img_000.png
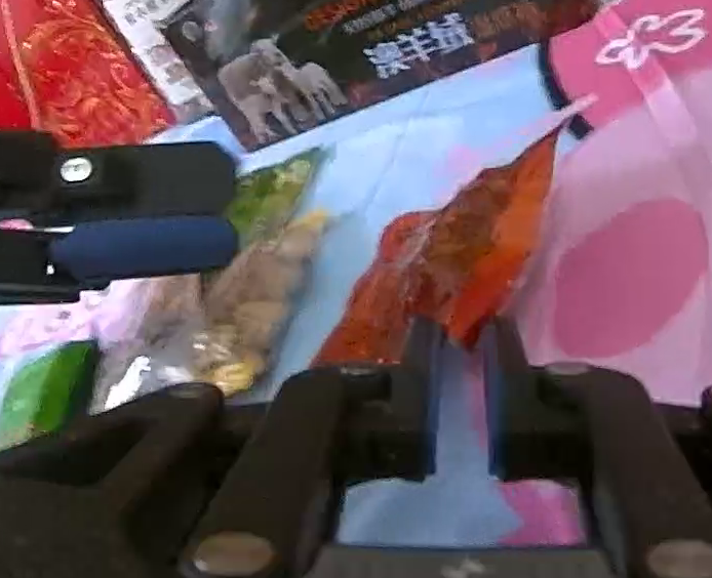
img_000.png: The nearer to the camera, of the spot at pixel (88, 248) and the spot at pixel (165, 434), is the spot at pixel (165, 434).
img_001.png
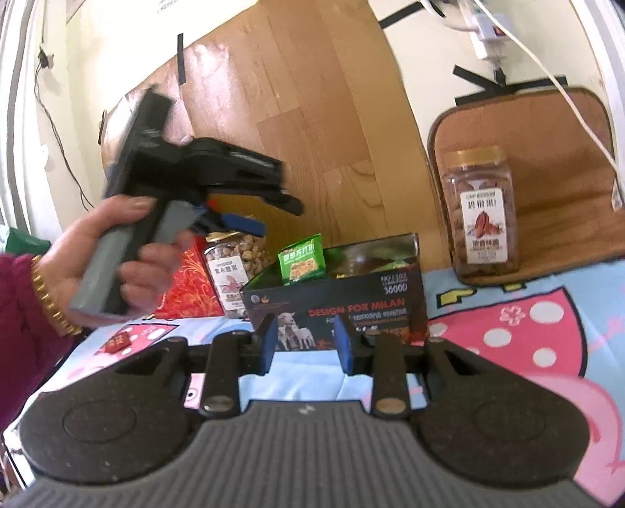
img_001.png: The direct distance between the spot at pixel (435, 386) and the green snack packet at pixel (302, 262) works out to 32.5 cm.
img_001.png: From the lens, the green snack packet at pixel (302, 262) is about 38.9 cm away.
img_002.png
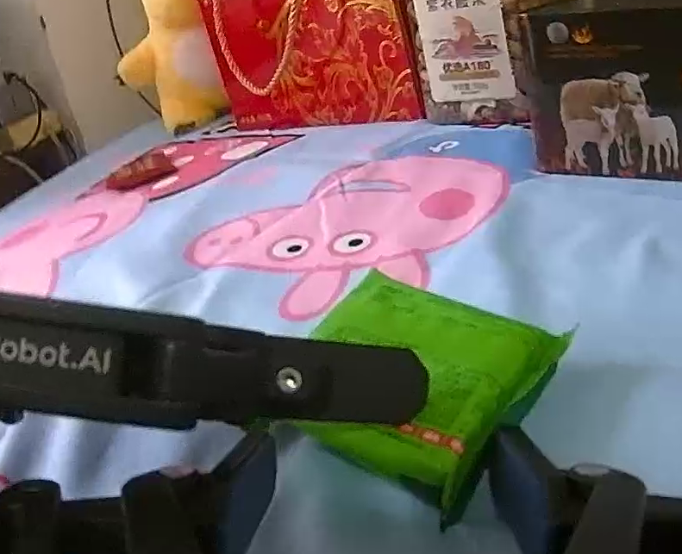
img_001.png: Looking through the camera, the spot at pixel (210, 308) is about 49.9 cm away.
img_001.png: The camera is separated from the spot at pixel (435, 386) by 6.7 cm.
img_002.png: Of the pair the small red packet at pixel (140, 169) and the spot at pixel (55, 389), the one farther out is the small red packet at pixel (140, 169).
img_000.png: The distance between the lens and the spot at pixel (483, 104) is 28.4 cm.
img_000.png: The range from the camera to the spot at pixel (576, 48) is 27.4 cm.
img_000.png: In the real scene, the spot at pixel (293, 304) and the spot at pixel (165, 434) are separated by 17.9 cm, point to point.
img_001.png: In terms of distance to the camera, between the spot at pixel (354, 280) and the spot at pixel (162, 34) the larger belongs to the spot at pixel (162, 34).
